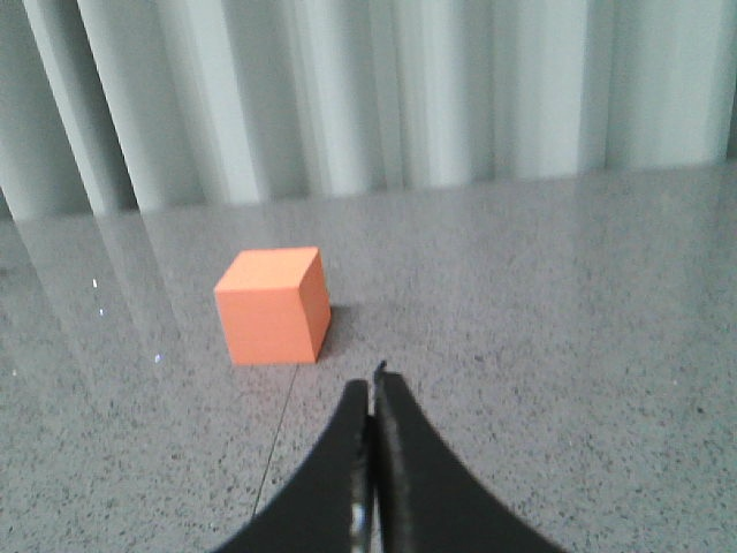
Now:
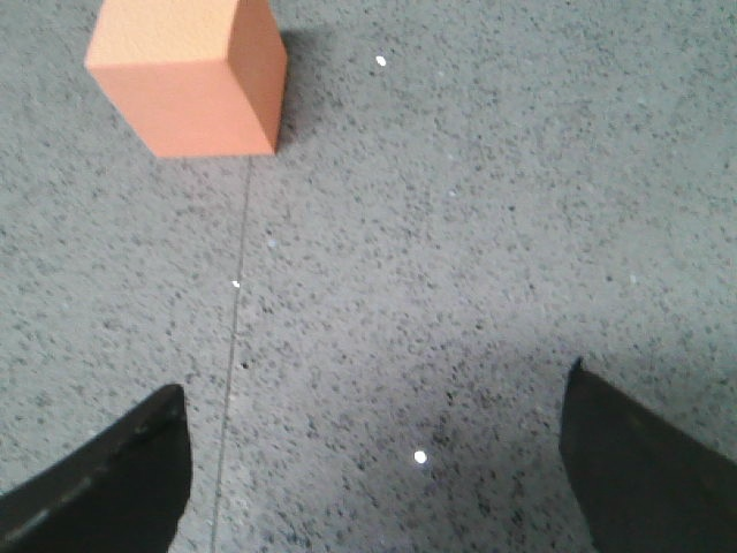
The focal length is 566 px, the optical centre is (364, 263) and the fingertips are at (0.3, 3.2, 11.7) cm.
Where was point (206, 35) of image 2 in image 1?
[288, 278]
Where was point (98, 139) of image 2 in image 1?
[194, 356]
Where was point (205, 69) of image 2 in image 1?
[285, 294]
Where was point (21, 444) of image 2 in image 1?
[86, 532]
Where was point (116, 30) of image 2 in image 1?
[235, 276]
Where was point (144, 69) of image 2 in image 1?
[247, 294]
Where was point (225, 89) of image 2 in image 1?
[293, 309]
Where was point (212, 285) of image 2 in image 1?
[258, 433]
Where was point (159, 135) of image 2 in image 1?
[242, 344]
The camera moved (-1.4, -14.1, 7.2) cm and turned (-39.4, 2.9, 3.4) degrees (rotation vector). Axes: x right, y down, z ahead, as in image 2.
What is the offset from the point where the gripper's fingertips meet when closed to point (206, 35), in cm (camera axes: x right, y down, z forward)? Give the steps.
In image 1: (288, 278)
Lens distortion: small
With the camera's turn undone = (288, 278) rotated by (39.4, -2.9, -3.4) degrees = (220, -172)
Shift in y = -172 - 35 = -207 px
Pixels from centre = -172 - 263 = -435 px
Depth = (focal length · move down - pixels from centre · move ahead) / shift = (566 · (-14.1) - (-435) · 7.2) / (-207) = (-7980.6 - (-3132)) / (-207) = -4848.6 / (-207) = 23.4 cm
Right of the camera = (x - centre x) · depth / focal length = (206 - 364) · 23.4 / 566 = -6.5 cm
Down from the camera = (y - centre y) · depth / focal length = (35 - 263) · 23.4 / 566 = -9.4 cm
From the fingertips = (right, down, depth) - fingertips = (-6.5, -9.4, 23.4) - (0.3, 3.2, 11.7) = (-6.8, -12.6, 11.7) cm
Between the fingers? no
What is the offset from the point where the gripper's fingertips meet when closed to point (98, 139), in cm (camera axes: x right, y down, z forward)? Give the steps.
In image 1: (194, 356)
Lens distortion: small
With the camera's turn undone = (194, 356) rotated by (39.4, -2.9, -3.4) degrees = (130, -53)
Shift in y = -53 - 139 = -192 px
Pixels from centre = -53 - 263 = -316 px
Depth = (focal length · move down - pixels from centre · move ahead) / shift = (566 · (-14.1) - (-316) · 7.2) / (-192) = (-7980.6 - (-2275.2)) / (-192) = -5705.4 / (-192) = 29.7 cm
Right of the camera ≈ -13.8 cm
Down from the camera ≈ -6.4 cm
From the fingertips = (right, down, depth) - fingertips = (-13.8, -6.4, 29.7) - (0.3, 3.2, 11.7) = (-14.1, -9.6, 18.0) cm
Between the fingers? no
